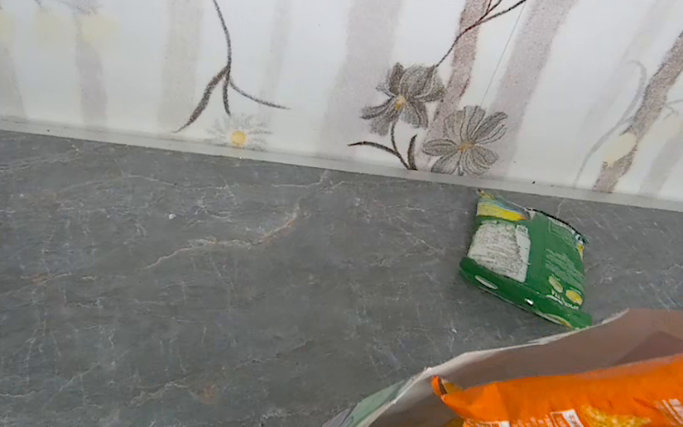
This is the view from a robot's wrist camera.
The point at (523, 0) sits 59.3 centimetres from the camera.
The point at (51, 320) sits 45.8 centimetres from the camera.
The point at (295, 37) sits 59.0 centimetres from the camera.
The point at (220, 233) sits 56.1 centimetres from the camera.
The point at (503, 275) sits 57.2 centimetres from the camera.
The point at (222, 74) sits 60.7 centimetres from the camera.
